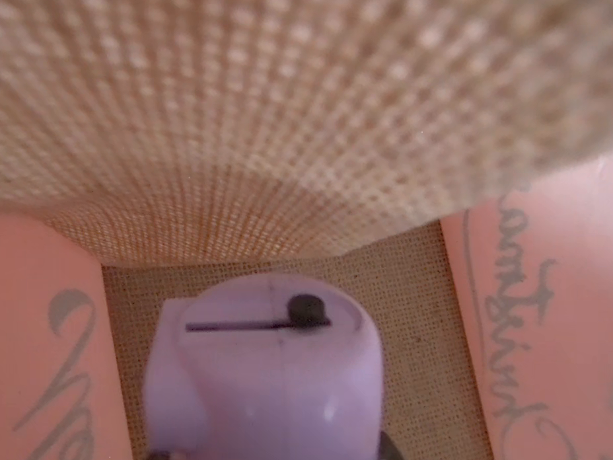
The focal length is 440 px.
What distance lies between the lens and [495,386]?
17.9 centimetres

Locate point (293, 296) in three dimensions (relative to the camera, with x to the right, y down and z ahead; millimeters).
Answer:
(-3, 12, 85)

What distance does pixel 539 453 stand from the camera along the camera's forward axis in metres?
0.167

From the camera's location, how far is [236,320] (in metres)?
0.081

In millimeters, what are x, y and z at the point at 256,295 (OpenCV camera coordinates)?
(-10, 12, 86)

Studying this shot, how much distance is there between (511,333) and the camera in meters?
0.169

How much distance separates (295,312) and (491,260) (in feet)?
0.375

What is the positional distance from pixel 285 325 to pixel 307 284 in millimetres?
10

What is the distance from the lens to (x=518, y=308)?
165mm

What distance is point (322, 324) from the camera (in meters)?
0.081

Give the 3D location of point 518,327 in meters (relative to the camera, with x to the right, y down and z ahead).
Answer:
(0.074, 0.032, 0.167)

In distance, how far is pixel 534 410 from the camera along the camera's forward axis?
166 millimetres

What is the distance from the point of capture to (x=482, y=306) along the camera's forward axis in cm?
17.9

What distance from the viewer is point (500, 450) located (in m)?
0.181
